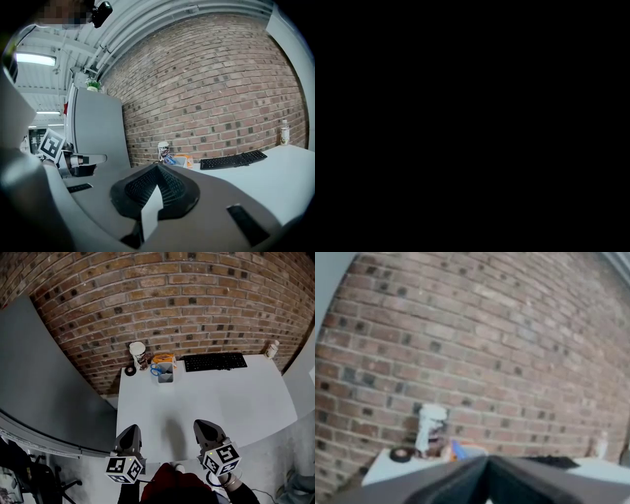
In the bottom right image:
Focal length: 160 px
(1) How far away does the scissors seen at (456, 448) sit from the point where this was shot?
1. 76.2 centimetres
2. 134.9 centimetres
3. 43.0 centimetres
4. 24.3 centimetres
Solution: 3.
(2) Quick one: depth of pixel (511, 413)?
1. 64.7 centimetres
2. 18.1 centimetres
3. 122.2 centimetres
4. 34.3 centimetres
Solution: 1.
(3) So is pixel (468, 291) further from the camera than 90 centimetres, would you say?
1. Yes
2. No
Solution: 2.
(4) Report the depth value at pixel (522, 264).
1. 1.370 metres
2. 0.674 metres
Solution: 2.
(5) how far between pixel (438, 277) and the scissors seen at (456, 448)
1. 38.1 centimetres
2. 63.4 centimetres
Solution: 2.
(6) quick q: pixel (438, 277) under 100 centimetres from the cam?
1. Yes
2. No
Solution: 1.
